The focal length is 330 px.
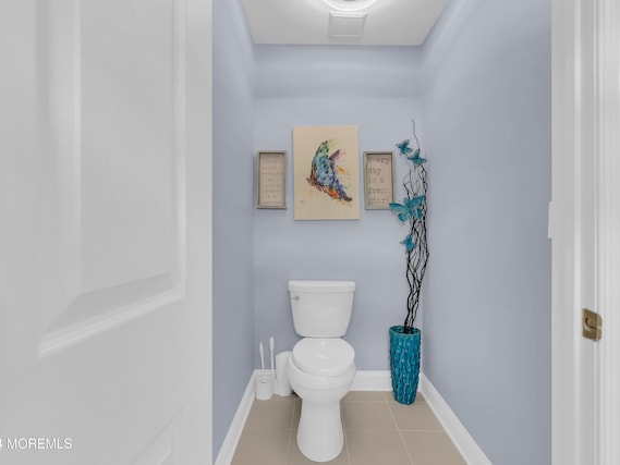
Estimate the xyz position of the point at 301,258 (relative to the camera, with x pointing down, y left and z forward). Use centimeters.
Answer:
(18, 6, 233)

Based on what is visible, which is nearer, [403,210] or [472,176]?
[472,176]

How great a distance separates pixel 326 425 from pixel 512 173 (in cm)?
141

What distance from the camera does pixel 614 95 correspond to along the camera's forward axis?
0.65 metres

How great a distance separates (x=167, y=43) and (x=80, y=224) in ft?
1.07

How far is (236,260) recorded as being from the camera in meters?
1.80

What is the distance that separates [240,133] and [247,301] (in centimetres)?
103

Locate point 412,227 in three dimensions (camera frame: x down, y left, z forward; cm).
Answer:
(-4, -69, 224)

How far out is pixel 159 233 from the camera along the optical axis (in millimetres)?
476

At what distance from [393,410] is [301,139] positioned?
1.86m

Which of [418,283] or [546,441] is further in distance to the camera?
[418,283]

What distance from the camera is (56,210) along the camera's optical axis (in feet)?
0.98

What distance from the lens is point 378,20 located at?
2052 millimetres

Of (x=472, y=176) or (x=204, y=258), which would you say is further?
(x=472, y=176)

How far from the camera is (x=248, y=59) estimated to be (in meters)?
2.14

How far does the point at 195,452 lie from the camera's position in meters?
0.59

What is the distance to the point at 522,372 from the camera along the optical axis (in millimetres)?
1195

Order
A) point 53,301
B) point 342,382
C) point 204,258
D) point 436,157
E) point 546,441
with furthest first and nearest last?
point 436,157 > point 342,382 > point 546,441 > point 204,258 > point 53,301

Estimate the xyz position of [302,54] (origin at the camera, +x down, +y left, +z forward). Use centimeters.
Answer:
(-124, 5, 232)

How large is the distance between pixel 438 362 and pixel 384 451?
61 centimetres

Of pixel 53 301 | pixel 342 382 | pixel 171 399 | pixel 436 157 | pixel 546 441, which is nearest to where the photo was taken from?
pixel 53 301

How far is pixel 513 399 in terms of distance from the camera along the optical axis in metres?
1.24

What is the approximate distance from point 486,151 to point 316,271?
129 cm
